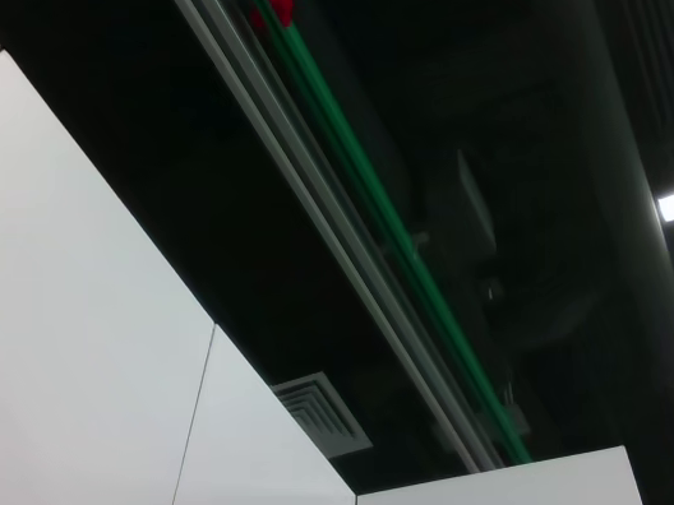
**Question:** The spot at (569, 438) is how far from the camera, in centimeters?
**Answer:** It's roughly 406.4 cm from the lens.

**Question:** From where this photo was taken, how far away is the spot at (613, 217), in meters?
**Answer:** It's roughly 3.158 m from the lens.

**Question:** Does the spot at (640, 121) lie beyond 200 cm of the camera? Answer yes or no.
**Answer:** yes

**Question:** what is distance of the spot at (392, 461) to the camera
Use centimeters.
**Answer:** I'd say 379.2 cm.

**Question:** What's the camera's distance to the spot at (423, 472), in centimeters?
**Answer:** Around 385.7 cm.

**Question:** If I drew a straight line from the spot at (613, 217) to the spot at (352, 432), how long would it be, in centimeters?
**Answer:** Best guess: 151.5 cm.

